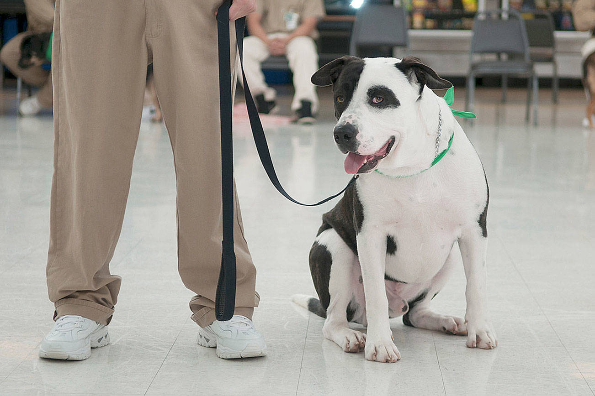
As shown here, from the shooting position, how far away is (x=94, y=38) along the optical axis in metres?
1.67

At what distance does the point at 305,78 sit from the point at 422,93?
5.27m

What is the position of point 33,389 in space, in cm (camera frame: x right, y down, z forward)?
(-57, 42, 159)

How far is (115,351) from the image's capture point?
183 centimetres

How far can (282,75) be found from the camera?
444 inches

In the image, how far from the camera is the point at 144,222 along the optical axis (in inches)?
127

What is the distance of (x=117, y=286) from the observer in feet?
6.16

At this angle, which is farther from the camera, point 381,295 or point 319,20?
point 319,20

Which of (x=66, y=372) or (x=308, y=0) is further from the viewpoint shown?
(x=308, y=0)

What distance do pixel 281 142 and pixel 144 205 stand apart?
2263 mm

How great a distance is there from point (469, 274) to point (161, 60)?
3.06 feet

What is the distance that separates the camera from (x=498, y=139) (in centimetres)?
607

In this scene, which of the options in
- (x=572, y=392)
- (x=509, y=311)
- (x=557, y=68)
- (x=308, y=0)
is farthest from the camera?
(x=557, y=68)

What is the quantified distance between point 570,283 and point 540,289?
0.45 feet

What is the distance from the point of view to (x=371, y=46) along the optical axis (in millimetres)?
7734

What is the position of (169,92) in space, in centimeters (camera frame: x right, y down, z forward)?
(-31, -25, 175)

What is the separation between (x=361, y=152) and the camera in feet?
5.40

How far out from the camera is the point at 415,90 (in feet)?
5.58

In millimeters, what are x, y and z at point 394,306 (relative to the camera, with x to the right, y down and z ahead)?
(267, 299, 2014)

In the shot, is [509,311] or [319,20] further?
[319,20]

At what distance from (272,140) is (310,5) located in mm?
1997

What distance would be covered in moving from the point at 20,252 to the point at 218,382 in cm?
139

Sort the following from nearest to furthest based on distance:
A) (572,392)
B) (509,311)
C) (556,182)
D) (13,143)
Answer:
(572,392) < (509,311) < (556,182) < (13,143)
